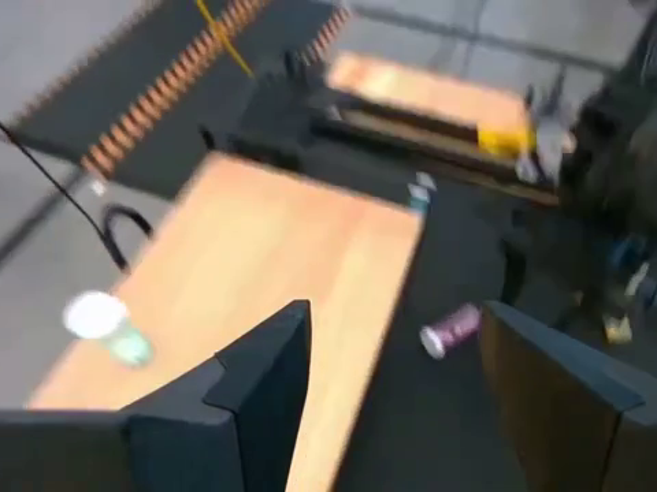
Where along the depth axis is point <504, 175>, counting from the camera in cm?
55.6 centimetres.
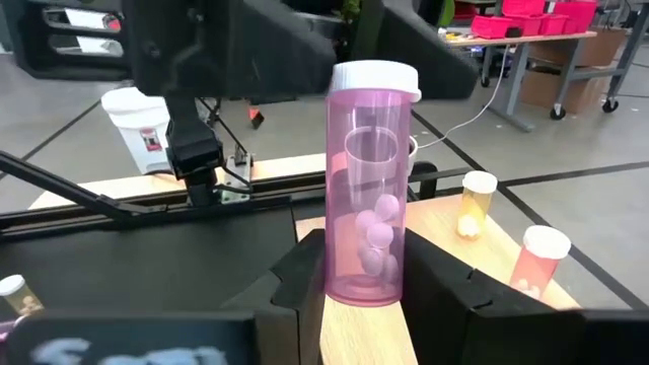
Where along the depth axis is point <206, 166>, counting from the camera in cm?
55.9 centimetres.
